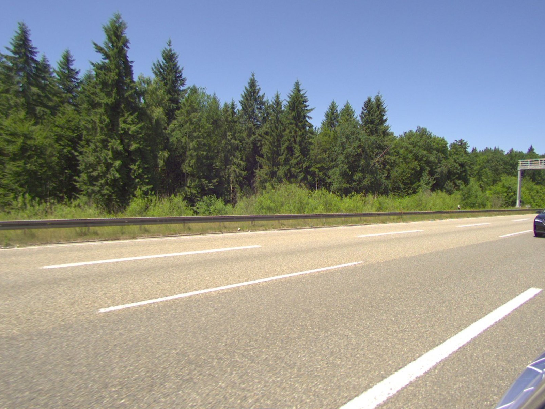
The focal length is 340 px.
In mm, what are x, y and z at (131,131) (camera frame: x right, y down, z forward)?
(-17659, -8762, 41975)

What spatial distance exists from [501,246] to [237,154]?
48.3 meters

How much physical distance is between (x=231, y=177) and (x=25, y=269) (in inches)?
2018

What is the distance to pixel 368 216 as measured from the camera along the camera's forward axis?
80.9ft

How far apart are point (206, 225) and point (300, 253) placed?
7.82 meters

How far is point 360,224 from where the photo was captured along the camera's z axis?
23296mm

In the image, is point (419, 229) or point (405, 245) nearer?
point (405, 245)

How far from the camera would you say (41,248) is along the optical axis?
10446 millimetres

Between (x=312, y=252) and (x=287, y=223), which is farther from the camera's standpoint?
(x=287, y=223)

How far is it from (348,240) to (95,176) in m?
38.5

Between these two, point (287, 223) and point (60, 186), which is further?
point (60, 186)

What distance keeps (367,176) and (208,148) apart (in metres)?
31.7

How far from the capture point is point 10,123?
1473 inches

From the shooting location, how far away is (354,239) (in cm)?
1401

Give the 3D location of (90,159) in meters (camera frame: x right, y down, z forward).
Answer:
(-22.99, -5.49, 42.28)

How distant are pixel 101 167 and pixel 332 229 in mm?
33390

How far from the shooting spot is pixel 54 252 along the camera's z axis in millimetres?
9544

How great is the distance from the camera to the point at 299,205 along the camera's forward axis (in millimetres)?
30249

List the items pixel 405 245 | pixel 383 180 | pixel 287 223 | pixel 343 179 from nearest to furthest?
pixel 405 245 < pixel 287 223 < pixel 343 179 < pixel 383 180

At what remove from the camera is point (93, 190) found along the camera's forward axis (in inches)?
1659

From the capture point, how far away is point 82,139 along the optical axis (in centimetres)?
5095

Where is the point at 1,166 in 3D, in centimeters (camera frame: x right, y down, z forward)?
(-3253, -437, 4001)

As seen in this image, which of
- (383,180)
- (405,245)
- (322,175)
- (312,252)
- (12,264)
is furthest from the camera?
(322,175)
